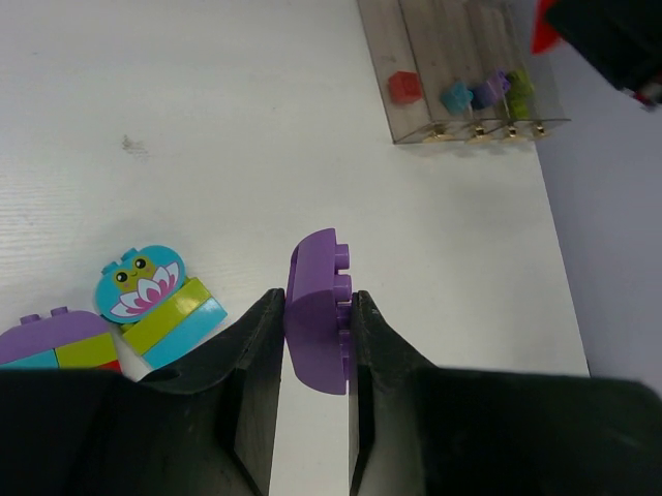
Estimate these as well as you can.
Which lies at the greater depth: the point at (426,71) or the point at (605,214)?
The point at (605,214).
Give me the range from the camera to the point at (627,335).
63.0 cm.
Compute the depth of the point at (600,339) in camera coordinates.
66.2 cm.
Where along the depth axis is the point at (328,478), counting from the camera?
35.9 cm.
